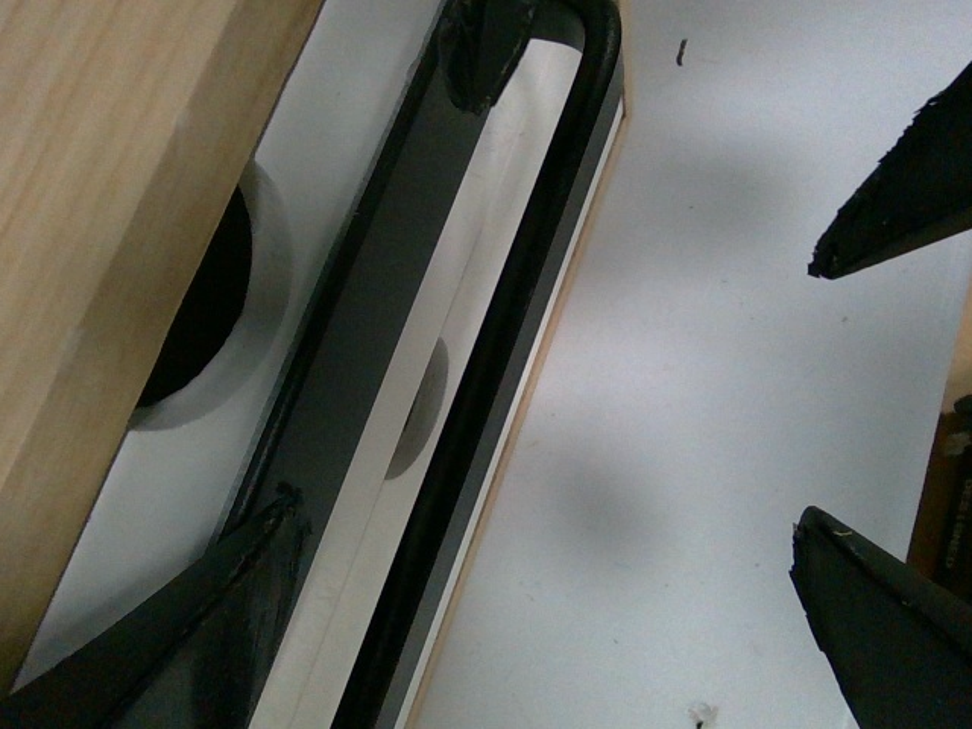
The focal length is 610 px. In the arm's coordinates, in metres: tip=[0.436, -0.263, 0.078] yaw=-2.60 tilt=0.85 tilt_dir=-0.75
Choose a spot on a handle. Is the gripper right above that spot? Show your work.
Handle: at (489, 381)
Where the gripper would land: (615, 529)
Error right in the picture ≈ -0.013 m
Error up in the picture ≈ 0.025 m
Picture right, in the arm's axes = (cos(yaw), sin(yaw)) = (cos(-2.60), sin(-2.60)) = (-0.857, -0.516)
Picture up, in the arm's axes = (-sin(yaw), cos(yaw)) = (0.516, -0.857)
Move = error right · picture right + error up · picture up = -0.013 · (-0.857, -0.516) + 0.025 · (0.516, -0.857) = (0.024, -0.015) m
Target = tip + move = (0.436, -0.263) + (0.024, -0.015) = (0.460, -0.278) m
Length of the move = √(0.024² + (-0.015)²) = 0.028 m
Lined up (within 0.02 m)? 0.028 ≥ 0.02, so no
